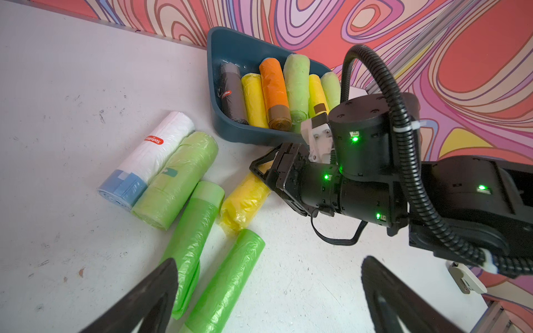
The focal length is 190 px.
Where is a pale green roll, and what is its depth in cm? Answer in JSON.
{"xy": [176, 176], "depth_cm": 24.2}
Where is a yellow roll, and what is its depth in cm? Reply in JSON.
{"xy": [245, 201], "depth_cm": 26.6}
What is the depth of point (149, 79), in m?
0.35
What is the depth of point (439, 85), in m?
0.60
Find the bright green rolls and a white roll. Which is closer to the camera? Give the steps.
Bright green rolls: pixel (227, 277), depth ~ 22.8 cm
White roll: pixel (155, 155), depth ~ 25.1 cm
Depths: 22.8 < 25.1
Closer to the camera: bright green rolls
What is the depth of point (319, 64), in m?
0.51
